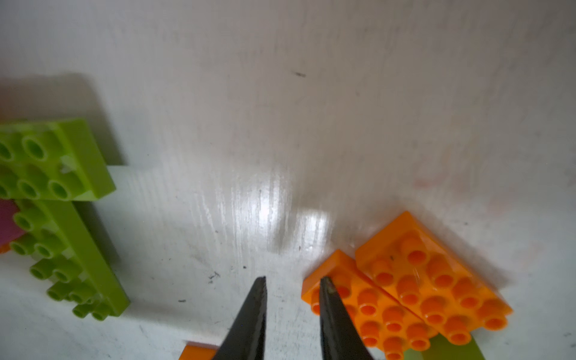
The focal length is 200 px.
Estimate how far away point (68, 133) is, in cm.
7.7
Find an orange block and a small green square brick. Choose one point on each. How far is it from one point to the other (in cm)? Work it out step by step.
Orange block: at (405, 259), depth ≈ 8.6 cm
Small green square brick: at (52, 165), depth ≈ 7.9 cm
Difference in the image plane ≈ 14.6 cm
Depth difference = 8.6 - 7.9 = 0.7 cm
Distance = √(difference in the image plane² + depth difference²) = √(14.6² + 0.7²) = 14.6 cm
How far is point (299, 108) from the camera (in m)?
0.084
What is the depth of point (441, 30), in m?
0.068
